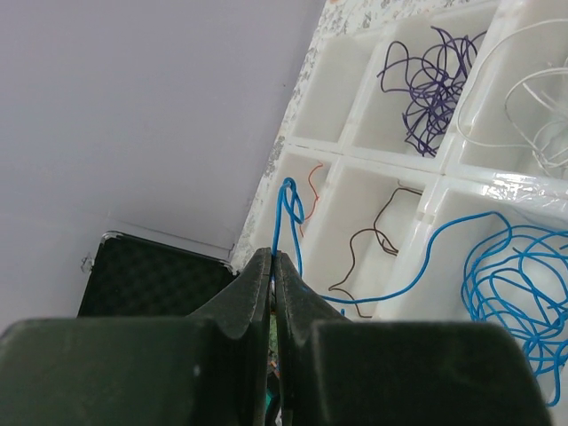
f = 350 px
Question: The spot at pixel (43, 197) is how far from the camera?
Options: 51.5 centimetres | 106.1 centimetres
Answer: 51.5 centimetres

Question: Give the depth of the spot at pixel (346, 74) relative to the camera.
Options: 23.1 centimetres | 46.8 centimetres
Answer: 46.8 centimetres

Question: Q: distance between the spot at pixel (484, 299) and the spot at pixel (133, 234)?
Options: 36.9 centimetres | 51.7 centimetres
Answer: 51.7 centimetres

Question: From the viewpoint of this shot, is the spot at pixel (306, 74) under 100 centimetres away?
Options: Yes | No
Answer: Yes

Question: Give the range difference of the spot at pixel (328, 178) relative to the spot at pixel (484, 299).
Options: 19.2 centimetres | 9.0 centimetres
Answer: 9.0 centimetres

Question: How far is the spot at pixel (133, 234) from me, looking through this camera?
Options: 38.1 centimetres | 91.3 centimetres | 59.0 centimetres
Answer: 59.0 centimetres

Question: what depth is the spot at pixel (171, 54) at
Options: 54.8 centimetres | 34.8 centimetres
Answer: 54.8 centimetres

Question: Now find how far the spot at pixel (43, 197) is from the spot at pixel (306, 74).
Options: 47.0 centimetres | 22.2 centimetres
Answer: 47.0 centimetres

